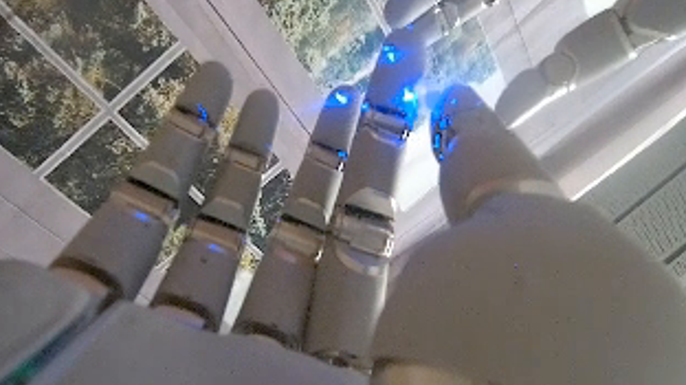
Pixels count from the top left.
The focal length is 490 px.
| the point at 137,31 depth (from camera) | 562 millimetres |
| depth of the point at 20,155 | 576 millimetres |
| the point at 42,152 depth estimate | 582 millimetres |
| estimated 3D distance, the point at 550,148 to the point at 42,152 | 744 millimetres |
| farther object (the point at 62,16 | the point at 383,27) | the point at 383,27 |
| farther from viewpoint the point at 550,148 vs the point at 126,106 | the point at 550,148 |
